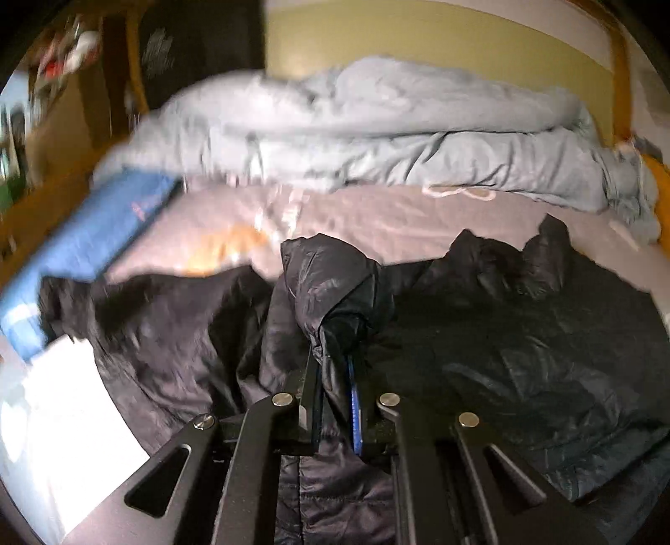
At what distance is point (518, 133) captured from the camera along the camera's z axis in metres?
0.38

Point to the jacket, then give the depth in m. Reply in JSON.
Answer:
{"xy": [335, 285], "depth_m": 0.100}

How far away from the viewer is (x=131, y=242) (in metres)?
0.41

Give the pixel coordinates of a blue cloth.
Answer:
(83, 239)

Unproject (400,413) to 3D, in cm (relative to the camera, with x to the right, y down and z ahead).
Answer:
(1.9, 3.7, 6.6)

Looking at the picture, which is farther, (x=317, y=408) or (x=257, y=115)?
(x=257, y=115)

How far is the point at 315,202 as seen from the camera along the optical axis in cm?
43.5

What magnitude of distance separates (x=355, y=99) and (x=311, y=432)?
53.6 centimetres

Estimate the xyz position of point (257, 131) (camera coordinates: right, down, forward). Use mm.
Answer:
(-162, -319, 460)

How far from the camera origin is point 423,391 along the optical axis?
0.524ft

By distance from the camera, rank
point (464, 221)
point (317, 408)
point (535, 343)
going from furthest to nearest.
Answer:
point (464, 221) > point (535, 343) > point (317, 408)

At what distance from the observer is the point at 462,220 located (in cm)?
36.2

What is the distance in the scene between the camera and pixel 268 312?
0.21 meters

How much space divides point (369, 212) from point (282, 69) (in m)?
0.67

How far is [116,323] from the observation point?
20.4cm

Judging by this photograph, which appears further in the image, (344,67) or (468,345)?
(344,67)

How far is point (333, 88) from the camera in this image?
0.44 meters

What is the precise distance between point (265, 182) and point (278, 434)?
539 millimetres

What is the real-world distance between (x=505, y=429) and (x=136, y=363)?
0.30 m
